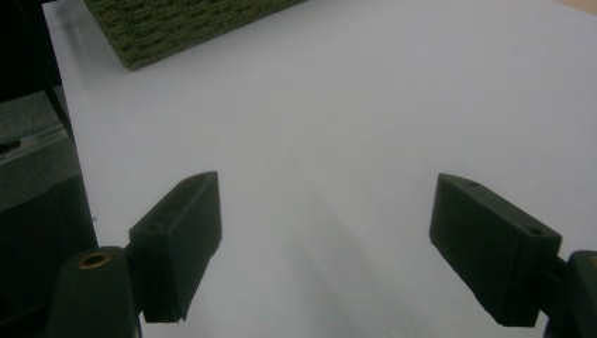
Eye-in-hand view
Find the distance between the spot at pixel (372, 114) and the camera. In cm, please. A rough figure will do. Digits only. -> 25
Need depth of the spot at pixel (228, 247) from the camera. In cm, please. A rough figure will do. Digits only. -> 20
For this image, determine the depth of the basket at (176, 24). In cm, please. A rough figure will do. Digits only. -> 31
